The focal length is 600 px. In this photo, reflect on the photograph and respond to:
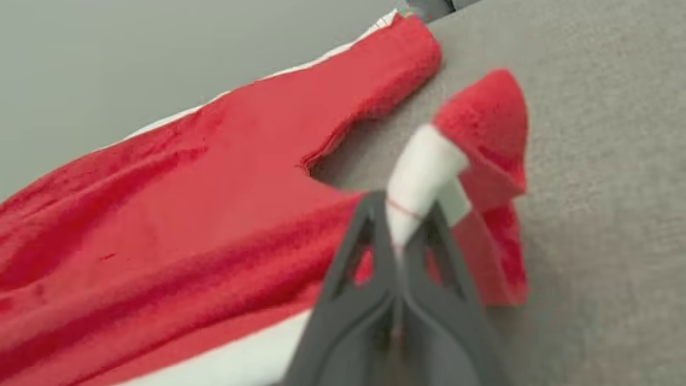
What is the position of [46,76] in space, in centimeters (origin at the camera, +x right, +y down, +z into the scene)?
(-38.8, -15.5, 81.0)

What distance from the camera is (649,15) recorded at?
0.789 feet

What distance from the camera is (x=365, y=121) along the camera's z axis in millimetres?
300

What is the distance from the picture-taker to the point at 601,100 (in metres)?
0.219

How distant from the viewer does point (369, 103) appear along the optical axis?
0.964 ft

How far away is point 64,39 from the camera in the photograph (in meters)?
0.762

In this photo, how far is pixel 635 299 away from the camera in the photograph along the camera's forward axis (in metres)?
0.159

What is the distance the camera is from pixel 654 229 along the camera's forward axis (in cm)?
17.0

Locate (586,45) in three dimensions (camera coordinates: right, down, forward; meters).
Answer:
(0.108, -0.066, 0.249)

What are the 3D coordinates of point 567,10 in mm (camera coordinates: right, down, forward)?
(111, -91, 280)

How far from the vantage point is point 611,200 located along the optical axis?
0.186 m

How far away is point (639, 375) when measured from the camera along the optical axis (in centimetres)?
14.6

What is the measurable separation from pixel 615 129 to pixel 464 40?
0.419ft
